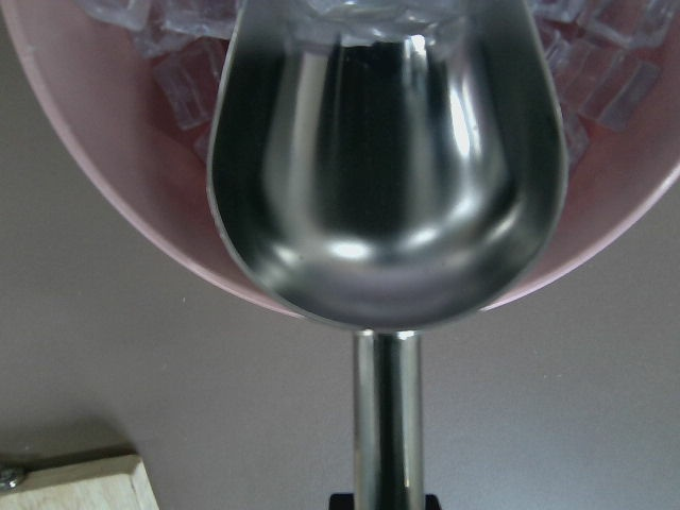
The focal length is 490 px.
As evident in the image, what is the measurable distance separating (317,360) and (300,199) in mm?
144

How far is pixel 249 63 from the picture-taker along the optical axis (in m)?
0.138

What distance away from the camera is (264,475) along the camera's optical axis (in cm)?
27.5

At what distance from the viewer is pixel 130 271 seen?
0.784ft

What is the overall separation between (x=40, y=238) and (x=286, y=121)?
16.1 cm

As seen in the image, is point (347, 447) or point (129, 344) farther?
point (347, 447)

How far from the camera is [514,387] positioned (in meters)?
0.272

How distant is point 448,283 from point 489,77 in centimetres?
5.9

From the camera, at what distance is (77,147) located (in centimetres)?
14.6

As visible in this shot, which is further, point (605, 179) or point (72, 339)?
point (72, 339)

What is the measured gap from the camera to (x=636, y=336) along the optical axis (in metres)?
0.270

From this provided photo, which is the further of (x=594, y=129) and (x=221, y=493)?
(x=221, y=493)

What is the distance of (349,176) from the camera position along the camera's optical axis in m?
0.133

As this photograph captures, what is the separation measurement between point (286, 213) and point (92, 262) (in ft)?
0.483

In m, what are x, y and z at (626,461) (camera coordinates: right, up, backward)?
(0.170, -0.125, -0.292)

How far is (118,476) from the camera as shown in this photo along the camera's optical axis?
25.1 cm

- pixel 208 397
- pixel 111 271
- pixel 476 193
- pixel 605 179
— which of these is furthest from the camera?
pixel 208 397

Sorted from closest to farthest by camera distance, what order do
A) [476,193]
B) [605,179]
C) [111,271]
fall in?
[476,193] < [605,179] < [111,271]

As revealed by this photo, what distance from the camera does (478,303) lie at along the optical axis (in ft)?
0.416

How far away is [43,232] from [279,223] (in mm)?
157

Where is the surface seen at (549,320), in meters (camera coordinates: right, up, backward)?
(0.112, -0.036, -0.263)

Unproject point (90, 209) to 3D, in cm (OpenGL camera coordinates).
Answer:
(-11.7, 2.0, -23.0)

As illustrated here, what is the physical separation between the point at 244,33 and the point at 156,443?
0.220 meters
